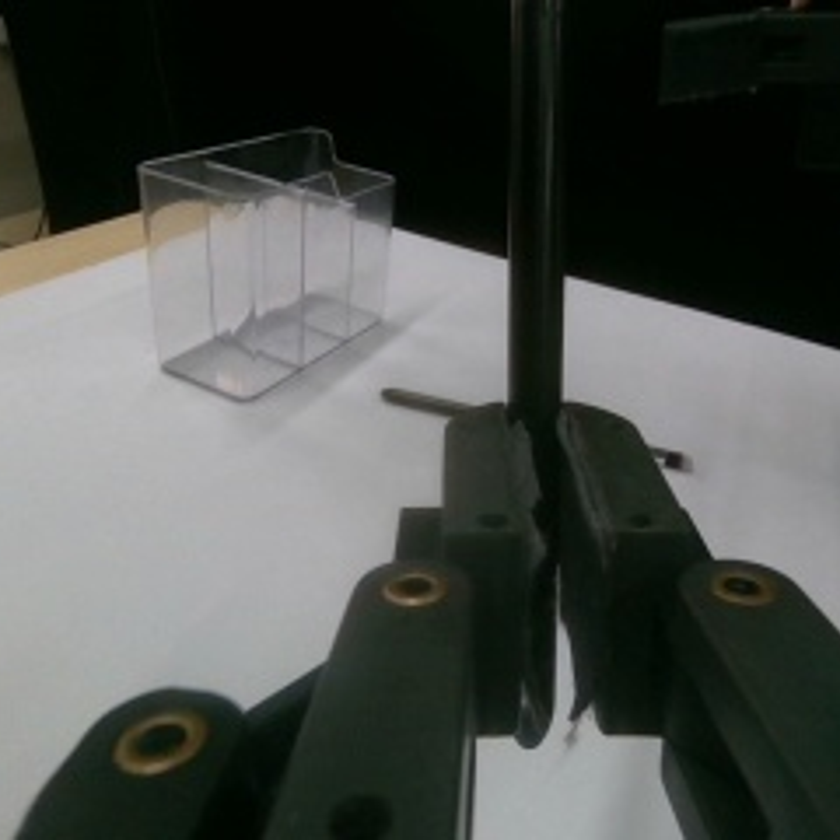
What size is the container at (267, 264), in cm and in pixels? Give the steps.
Actual span ≈ 12.5 cm
Edge pixels: (261, 138), (286, 378)
Span in pixels = √((286 − 261)² + (378 − 138)²) = 241 px
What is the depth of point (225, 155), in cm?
37.0
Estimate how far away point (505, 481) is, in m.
0.075
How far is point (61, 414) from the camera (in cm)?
33.8
